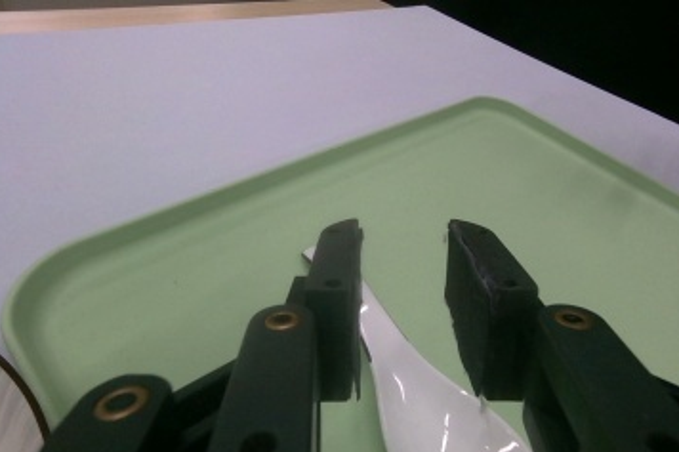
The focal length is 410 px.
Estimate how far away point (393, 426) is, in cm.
14.1
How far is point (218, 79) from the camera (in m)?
0.307
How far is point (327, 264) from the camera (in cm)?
8.7
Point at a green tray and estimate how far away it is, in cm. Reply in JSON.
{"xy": [138, 302], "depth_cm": 16.1}
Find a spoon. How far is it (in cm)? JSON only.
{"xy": [439, 424], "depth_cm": 14.3}
